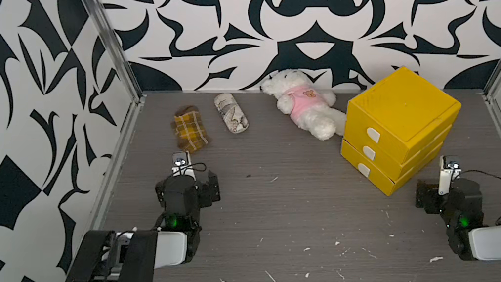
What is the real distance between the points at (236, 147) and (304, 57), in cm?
34.8
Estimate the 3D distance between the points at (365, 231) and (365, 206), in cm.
7.3
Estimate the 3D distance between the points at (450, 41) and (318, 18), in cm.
41.3
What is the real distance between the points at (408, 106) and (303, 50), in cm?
40.0
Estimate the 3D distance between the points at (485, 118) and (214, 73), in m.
0.885
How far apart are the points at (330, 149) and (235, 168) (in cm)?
27.9
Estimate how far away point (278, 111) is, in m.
1.063
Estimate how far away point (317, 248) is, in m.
0.904
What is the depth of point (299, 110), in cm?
106.9
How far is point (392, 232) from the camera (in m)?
0.931
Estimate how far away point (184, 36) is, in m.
1.107
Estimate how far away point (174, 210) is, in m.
0.725
